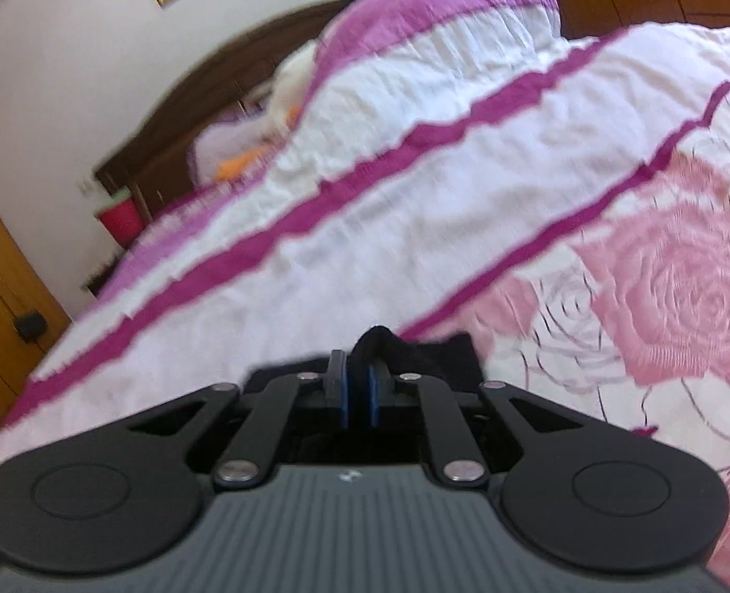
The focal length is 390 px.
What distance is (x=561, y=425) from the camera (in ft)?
0.234

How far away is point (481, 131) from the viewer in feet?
1.120

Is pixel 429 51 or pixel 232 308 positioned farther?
pixel 429 51

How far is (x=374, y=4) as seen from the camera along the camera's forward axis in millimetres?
782

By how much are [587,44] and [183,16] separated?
1955mm

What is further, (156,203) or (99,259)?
(99,259)

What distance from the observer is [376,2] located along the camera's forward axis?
784mm

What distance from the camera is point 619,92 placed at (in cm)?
27.1

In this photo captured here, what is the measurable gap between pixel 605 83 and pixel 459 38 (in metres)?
0.439

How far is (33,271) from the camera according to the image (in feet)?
6.384

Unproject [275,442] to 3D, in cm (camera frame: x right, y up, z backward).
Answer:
(-1.6, -2.7, -6.7)

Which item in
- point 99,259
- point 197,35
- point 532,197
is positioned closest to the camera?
point 532,197

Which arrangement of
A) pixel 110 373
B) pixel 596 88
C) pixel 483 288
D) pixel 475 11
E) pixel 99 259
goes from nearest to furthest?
pixel 483 288 → pixel 596 88 → pixel 110 373 → pixel 475 11 → pixel 99 259

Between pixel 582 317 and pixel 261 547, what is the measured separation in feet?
0.498

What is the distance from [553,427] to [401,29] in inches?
31.54

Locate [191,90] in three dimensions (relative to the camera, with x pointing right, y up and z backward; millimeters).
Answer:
(-893, 1050, -1645)

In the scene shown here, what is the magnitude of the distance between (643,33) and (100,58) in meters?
2.382

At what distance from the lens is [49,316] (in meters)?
1.957

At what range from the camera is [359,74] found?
630 millimetres

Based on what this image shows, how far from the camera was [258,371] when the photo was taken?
232 mm

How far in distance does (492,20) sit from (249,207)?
0.629 m

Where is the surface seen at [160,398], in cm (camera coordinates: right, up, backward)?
(-16.8, -8.7, -28.1)

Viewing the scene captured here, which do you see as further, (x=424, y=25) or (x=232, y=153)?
(x=232, y=153)
